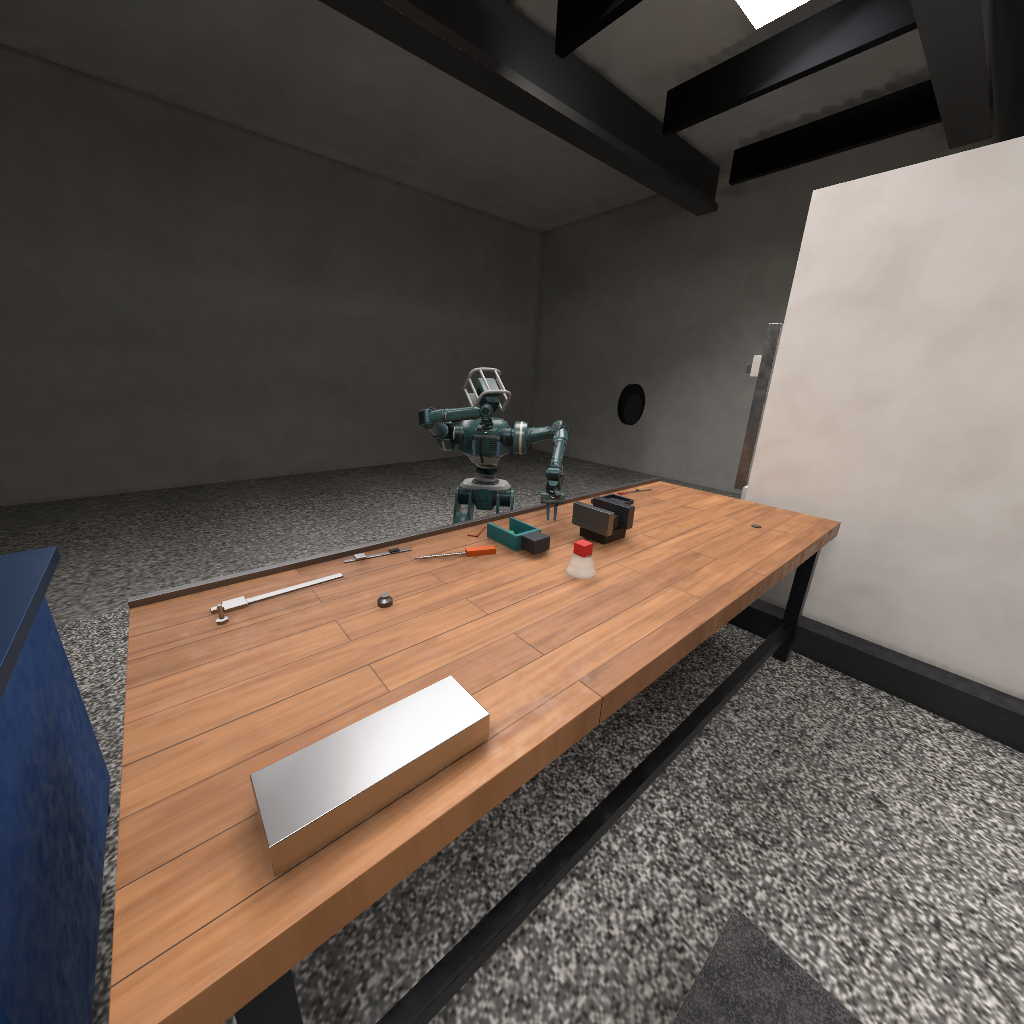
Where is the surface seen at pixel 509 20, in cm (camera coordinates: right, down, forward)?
(-1.9, -382.9, 319.4)

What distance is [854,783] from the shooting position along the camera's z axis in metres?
1.695

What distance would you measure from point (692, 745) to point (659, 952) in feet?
2.647

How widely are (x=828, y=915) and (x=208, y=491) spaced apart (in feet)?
21.483

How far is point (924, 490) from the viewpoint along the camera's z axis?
2069mm

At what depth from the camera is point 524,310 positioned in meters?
8.336

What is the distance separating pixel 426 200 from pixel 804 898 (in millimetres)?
8450

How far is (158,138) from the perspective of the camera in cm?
455.1

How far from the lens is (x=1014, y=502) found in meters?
1.854

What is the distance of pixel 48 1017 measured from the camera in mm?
781

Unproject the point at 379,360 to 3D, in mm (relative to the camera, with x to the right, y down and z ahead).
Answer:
(-2174, -2486, 6728)

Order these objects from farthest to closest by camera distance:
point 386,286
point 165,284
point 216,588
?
1. point 386,286
2. point 165,284
3. point 216,588

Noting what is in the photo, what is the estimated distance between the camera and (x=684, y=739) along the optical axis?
1.585 meters

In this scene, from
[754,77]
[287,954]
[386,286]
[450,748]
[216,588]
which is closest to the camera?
[287,954]

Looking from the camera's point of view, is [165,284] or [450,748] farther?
[165,284]

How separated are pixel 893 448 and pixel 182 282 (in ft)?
23.171

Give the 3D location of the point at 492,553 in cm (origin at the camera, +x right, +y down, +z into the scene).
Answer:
(-7.9, 16.8, 165.9)

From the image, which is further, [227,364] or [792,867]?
[227,364]

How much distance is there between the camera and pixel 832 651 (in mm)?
2369

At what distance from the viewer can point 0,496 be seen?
14.710 ft

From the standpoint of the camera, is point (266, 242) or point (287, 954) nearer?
point (287, 954)

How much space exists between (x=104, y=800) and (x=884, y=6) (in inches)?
237.45

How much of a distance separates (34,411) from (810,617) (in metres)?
7.546
